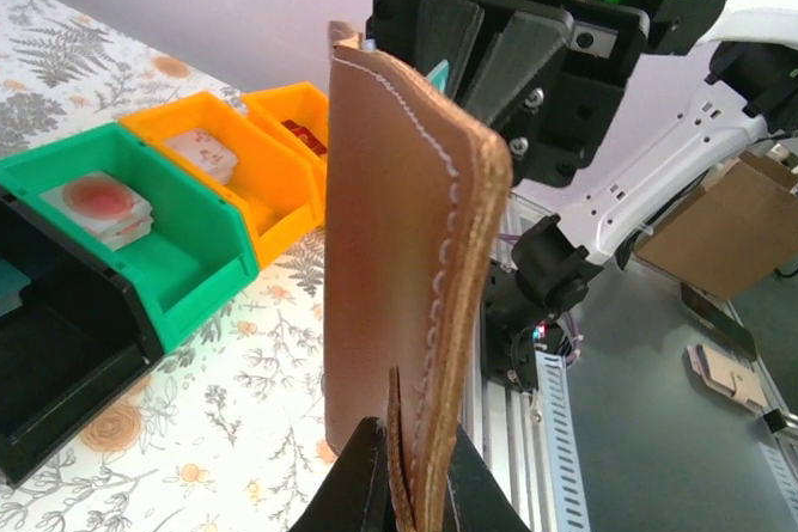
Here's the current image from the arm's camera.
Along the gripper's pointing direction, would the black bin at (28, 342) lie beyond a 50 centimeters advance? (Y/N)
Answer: N
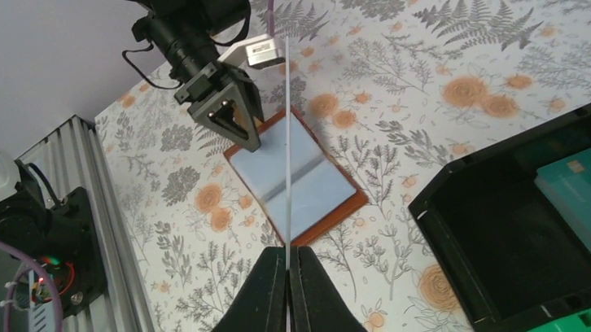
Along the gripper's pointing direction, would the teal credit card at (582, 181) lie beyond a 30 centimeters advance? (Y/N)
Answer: N
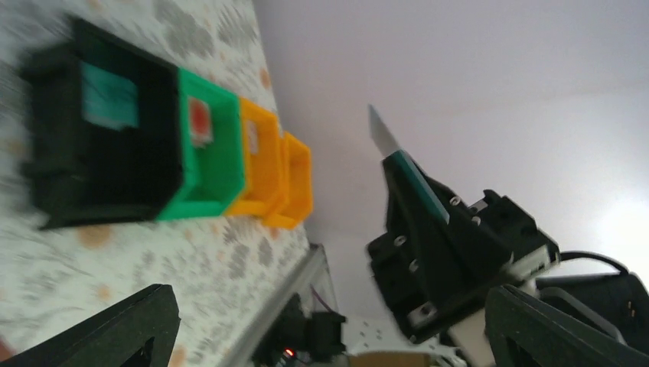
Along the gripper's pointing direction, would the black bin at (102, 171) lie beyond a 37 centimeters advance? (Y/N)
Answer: N
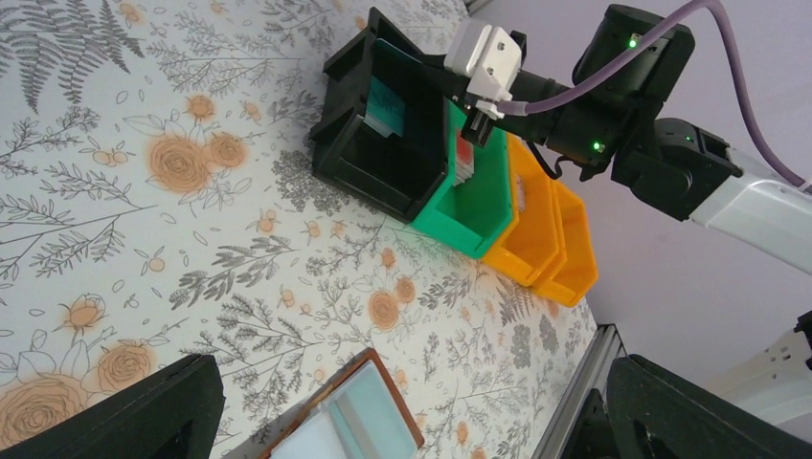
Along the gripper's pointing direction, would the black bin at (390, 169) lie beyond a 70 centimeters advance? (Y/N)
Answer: N
